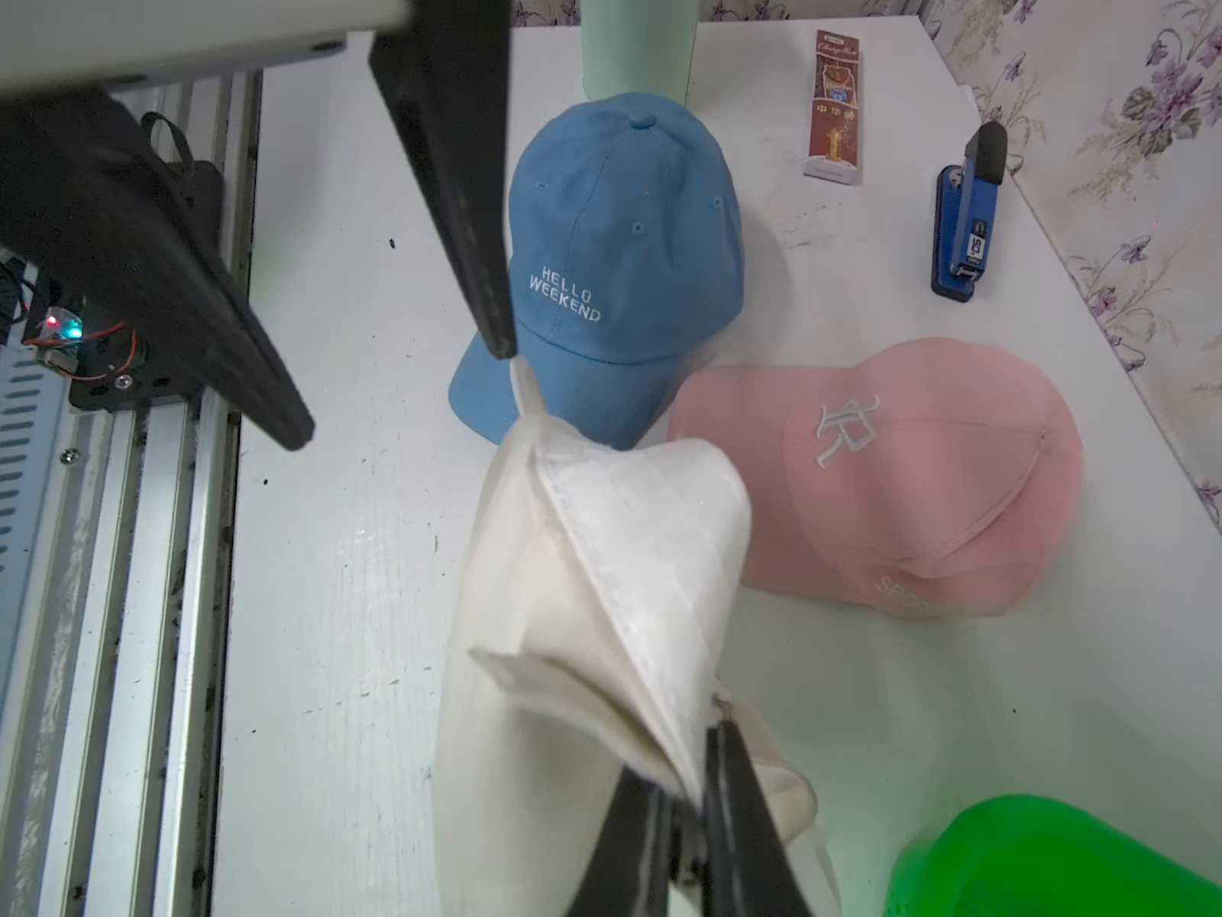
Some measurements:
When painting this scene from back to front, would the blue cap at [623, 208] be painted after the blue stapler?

yes

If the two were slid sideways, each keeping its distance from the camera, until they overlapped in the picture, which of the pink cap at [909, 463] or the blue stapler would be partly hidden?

the blue stapler

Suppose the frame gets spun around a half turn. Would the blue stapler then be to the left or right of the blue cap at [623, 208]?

left

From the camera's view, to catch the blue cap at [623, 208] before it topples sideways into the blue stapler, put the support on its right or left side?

right

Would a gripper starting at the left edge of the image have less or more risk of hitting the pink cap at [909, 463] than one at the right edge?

less

